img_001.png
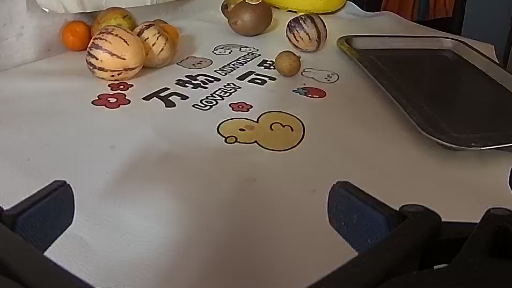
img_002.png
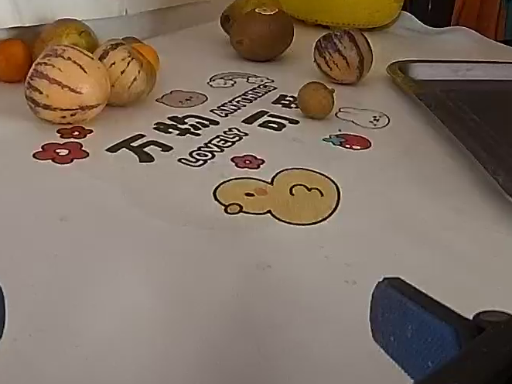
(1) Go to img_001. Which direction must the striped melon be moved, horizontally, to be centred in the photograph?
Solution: right
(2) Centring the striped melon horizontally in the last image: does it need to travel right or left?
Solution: right
